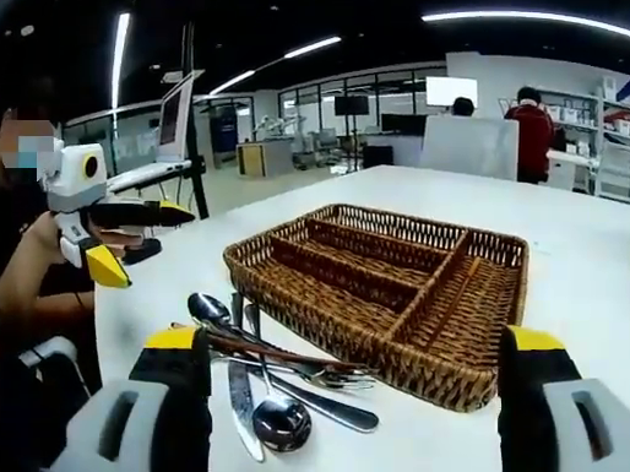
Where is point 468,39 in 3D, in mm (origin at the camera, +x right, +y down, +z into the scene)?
(2634, -3531, 3017)

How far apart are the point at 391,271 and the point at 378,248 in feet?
0.134

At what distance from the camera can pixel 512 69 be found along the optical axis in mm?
2912

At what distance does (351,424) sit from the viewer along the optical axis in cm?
15.5

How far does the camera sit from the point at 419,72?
4.388 metres

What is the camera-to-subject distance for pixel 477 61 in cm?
335.5

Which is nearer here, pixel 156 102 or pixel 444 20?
pixel 444 20

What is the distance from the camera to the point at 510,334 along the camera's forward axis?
7.8 centimetres

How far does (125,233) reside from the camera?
0.877 feet

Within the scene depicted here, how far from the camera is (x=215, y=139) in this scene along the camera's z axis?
561.6cm

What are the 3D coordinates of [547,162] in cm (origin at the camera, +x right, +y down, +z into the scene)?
(188.9, -59.1, 142.5)

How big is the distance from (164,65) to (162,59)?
22.0cm

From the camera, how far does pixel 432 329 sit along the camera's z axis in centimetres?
22.9

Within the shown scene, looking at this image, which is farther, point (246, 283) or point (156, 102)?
point (156, 102)

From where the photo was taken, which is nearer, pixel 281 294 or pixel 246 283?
pixel 281 294

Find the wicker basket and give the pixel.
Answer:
(384,291)

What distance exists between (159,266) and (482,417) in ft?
1.685

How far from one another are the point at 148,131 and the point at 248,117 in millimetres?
2436
